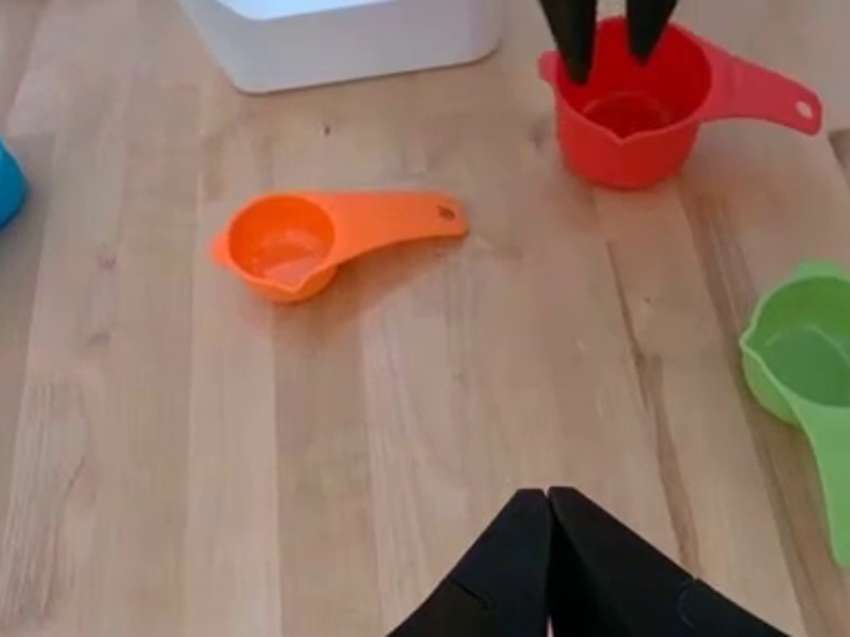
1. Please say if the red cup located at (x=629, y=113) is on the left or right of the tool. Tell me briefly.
The red cup located at (x=629, y=113)? right.
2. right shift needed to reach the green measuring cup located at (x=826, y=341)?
Yes
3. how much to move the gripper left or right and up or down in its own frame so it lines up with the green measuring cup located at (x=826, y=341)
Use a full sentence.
It's 15.8 cm to the right and 3.6 cm down in the gripper's frame.
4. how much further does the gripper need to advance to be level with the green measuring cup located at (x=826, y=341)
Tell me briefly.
That'd be 25.0 cm.
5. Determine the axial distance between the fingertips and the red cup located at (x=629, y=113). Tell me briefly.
34.3 cm or so.
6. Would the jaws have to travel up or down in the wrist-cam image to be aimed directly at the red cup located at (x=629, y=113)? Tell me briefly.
The answer is up.
